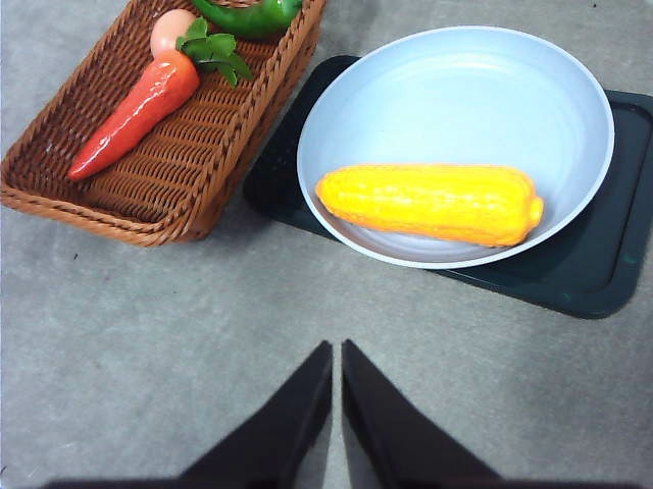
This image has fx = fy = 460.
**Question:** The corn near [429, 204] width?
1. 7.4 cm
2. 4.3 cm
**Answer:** 2

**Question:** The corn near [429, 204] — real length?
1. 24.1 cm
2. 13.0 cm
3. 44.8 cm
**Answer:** 2

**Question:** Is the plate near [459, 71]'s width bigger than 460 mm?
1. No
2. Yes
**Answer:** 1

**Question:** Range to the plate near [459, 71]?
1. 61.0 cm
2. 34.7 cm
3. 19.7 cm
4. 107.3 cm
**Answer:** 2

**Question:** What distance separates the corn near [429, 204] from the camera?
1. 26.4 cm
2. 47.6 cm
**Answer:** 1

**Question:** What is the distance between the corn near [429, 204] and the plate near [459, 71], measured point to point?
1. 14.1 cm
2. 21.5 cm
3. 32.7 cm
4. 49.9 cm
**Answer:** 1

